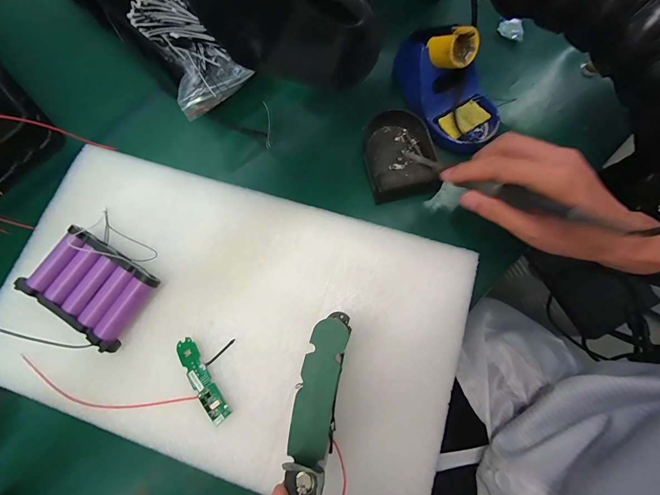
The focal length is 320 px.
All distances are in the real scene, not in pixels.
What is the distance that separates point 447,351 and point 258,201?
240mm

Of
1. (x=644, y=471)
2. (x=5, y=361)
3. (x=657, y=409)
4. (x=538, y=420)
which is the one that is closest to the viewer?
(x=644, y=471)

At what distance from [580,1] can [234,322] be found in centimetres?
43.0

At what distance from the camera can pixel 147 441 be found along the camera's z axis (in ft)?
0.927

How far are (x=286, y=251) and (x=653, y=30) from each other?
0.381 metres

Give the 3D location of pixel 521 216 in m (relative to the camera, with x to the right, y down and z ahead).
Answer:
(0.166, -0.027, 0.274)

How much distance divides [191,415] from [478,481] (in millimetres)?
323

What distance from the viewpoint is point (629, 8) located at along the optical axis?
0.909 ft

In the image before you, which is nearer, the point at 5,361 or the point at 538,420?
the point at 5,361

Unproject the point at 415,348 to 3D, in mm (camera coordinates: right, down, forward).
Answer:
(79, 94, 292)

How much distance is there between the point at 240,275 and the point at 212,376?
0.318 feet

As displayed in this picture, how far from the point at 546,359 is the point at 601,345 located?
15.4 centimetres

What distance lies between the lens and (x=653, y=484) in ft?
0.695

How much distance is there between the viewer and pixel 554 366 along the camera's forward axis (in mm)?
436

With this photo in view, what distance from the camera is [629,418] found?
0.273 metres

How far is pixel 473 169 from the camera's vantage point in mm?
277

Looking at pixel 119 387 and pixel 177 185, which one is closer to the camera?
pixel 119 387

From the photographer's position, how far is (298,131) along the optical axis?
41.3cm

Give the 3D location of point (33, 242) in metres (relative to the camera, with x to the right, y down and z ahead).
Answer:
(-0.318, -0.006, 0.339)

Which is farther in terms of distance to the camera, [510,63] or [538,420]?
[510,63]

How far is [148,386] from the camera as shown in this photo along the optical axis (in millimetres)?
292

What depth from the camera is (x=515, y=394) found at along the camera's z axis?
412 millimetres

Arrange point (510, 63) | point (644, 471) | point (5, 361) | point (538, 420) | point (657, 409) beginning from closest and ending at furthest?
point (644, 471) → point (657, 409) → point (5, 361) → point (538, 420) → point (510, 63)
